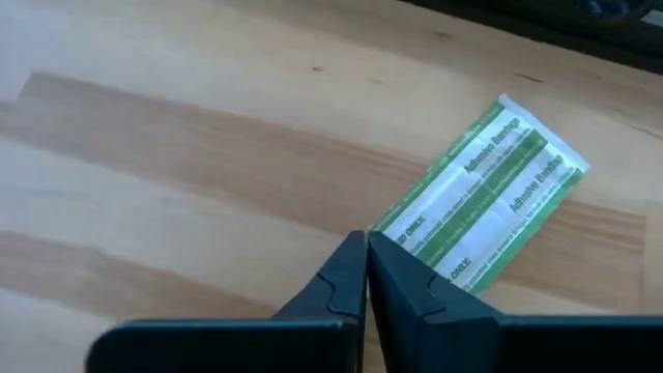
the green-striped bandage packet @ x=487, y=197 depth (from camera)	0.114 m
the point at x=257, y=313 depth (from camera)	0.103 m
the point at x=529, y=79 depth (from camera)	0.126 m
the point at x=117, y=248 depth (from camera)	0.104 m
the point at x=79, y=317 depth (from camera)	0.099 m
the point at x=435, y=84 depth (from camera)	0.122 m
